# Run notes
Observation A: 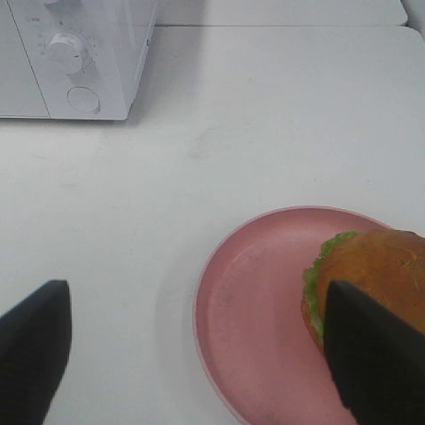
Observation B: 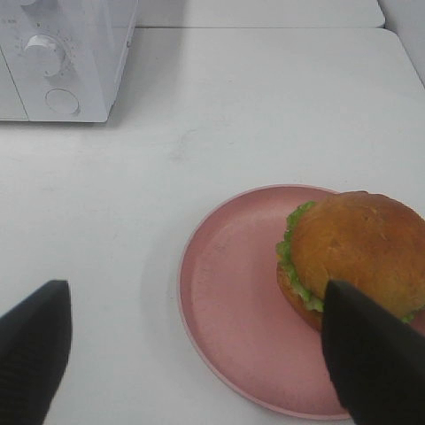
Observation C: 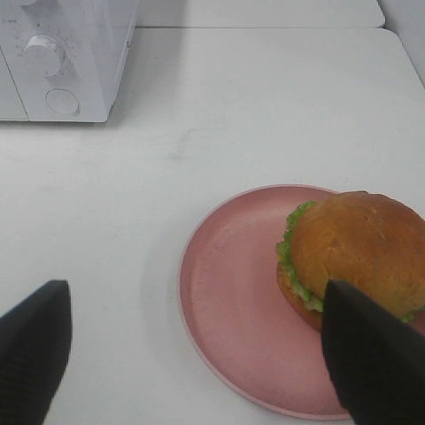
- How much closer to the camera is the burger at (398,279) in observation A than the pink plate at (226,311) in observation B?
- 87 millimetres
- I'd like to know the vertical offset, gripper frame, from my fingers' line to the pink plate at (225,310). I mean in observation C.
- 150 millimetres down
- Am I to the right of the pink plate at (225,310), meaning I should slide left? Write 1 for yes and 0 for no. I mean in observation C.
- 0
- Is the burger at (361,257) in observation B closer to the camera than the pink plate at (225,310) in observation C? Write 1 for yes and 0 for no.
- 1
